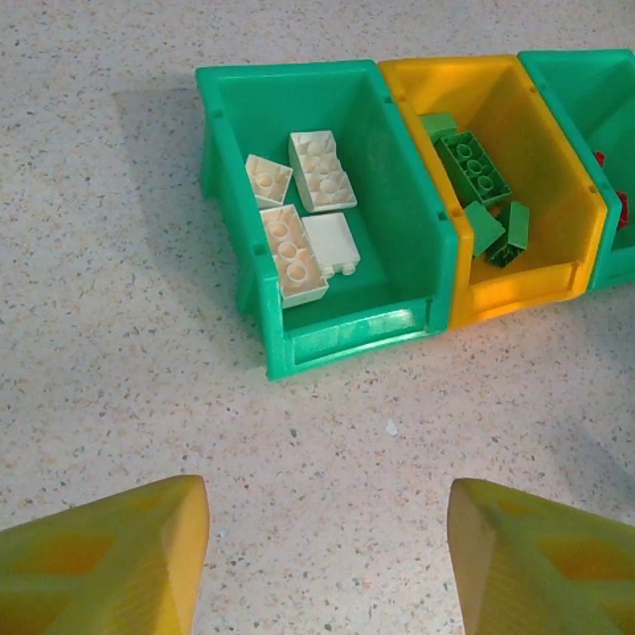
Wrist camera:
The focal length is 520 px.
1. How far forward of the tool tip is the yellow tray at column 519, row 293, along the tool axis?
Approx. 24.8 centimetres
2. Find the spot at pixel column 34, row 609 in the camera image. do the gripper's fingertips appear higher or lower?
Higher
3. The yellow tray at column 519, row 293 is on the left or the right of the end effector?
Right
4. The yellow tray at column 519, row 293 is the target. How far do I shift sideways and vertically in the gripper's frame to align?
12.7 centimetres to the right; 6.9 centimetres down
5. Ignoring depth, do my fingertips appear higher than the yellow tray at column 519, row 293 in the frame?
No
